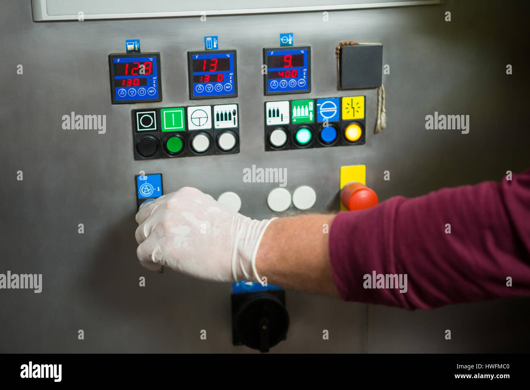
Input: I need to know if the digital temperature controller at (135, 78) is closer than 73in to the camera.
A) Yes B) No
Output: A
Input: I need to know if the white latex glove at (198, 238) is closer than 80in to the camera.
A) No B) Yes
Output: B
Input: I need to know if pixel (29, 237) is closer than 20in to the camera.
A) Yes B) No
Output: B
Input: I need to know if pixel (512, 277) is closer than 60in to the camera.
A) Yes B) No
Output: A
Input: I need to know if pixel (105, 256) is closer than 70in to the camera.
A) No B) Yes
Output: B
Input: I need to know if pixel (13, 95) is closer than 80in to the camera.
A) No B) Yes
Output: B
